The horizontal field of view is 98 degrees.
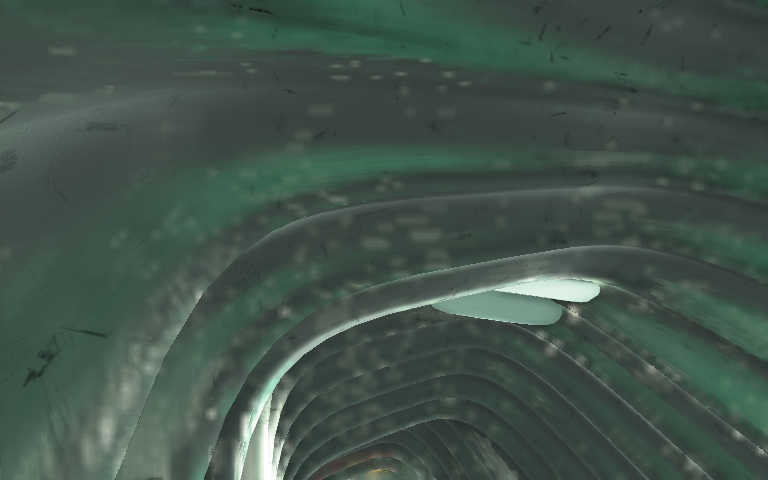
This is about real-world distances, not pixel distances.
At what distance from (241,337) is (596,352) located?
30.7cm

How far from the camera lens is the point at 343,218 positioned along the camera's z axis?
0.135 m

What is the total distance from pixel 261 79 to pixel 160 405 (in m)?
0.082

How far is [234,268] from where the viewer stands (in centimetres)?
10.7

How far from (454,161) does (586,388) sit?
11.15 inches

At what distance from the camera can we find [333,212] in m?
0.128

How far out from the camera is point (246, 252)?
0.108 m

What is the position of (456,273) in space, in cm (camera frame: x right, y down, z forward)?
(4.2, 1.9, 19.3)

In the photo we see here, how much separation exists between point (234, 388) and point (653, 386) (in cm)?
31.1

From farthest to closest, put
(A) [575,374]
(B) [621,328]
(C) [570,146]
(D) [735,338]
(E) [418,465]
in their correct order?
(E) [418,465]
(A) [575,374]
(B) [621,328]
(D) [735,338]
(C) [570,146]

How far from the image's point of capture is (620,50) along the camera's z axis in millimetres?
159

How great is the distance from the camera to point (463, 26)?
0.120 metres

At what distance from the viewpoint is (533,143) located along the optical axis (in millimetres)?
166

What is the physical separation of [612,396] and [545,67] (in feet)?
0.944

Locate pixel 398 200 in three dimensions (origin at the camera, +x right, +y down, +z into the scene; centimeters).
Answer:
(0.6, -1.7, 14.1)

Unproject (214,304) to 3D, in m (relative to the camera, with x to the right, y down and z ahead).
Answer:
(-0.052, 0.020, 0.102)

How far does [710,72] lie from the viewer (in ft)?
0.601

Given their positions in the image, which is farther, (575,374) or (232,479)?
(575,374)

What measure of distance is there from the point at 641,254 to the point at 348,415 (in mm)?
304

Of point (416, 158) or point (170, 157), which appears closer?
point (170, 157)

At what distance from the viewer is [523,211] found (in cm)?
19.0

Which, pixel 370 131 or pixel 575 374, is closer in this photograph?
pixel 370 131

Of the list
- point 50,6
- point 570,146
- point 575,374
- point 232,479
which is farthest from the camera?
point 575,374
